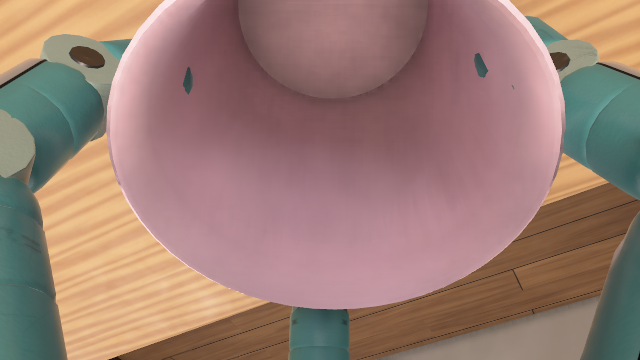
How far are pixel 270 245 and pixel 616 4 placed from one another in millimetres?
290

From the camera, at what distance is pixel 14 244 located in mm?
62

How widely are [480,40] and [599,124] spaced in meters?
0.04

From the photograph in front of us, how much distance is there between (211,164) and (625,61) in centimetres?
31.3

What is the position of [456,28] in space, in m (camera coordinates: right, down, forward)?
(0.037, -0.041, 0.129)

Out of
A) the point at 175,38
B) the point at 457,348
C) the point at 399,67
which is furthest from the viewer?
the point at 457,348

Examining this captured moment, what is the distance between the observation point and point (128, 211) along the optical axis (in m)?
0.41

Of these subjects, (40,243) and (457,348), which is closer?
(40,243)

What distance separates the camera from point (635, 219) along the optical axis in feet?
0.21

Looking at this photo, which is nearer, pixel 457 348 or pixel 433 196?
pixel 433 196

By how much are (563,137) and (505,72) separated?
0.02 metres

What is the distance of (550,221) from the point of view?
4.795 ft

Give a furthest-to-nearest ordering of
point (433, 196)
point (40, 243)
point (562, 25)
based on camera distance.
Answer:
point (562, 25)
point (433, 196)
point (40, 243)

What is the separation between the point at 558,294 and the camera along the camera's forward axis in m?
1.69

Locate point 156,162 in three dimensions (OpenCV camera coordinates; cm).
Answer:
(-3.5, -0.4, 10.4)

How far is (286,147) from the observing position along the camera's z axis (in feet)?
0.51

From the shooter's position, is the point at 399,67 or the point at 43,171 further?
the point at 399,67

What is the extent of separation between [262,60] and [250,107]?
25 mm

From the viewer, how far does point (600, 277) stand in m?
1.63

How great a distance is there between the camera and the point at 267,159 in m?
0.15

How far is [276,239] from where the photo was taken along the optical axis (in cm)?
12.9

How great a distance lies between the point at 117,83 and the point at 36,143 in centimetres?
1.6

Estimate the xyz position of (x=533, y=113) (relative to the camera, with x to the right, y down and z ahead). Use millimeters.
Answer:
(40, -13, 91)
